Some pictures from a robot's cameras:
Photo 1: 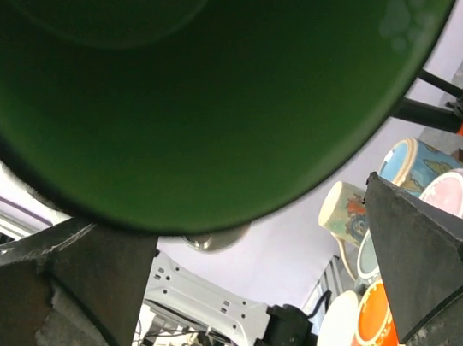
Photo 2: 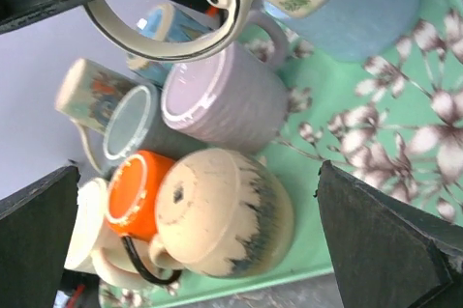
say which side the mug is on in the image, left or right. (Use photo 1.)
right

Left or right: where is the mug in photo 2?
left

